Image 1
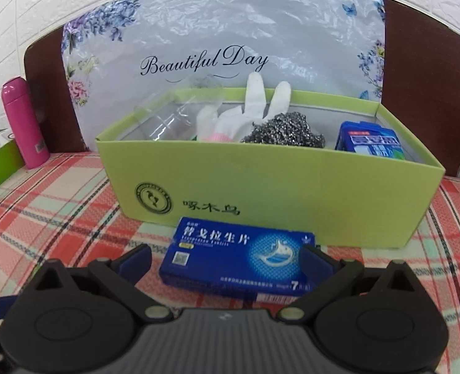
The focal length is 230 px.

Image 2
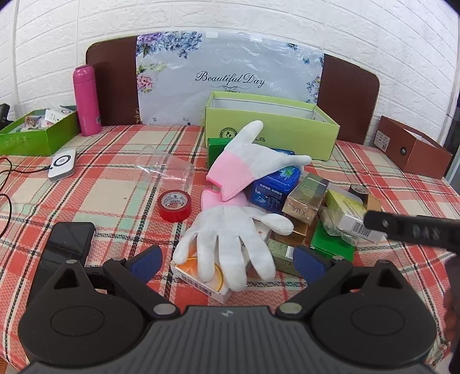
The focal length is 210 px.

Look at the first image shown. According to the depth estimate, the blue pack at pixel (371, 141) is 15 cm from the camera.
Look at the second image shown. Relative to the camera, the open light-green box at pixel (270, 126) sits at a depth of 39 cm.
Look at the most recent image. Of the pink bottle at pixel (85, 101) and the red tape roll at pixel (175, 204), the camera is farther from the pink bottle.
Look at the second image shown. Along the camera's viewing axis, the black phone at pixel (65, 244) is 21 cm out.
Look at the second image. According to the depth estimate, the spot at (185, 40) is 41 cm from the camera.
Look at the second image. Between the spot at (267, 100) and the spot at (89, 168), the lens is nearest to the spot at (89, 168).
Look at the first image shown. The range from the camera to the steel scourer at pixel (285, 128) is 17 cm.
